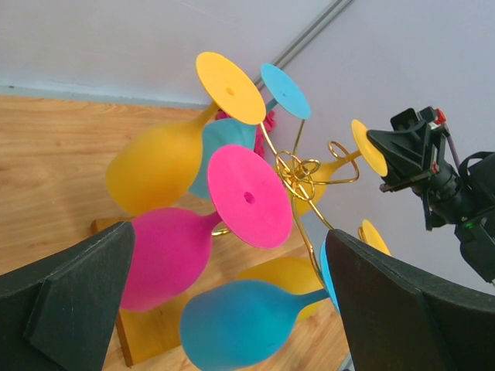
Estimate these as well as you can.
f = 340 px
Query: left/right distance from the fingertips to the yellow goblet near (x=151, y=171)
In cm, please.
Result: left by 7.7
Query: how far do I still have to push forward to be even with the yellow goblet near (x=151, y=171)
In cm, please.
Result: 13.7
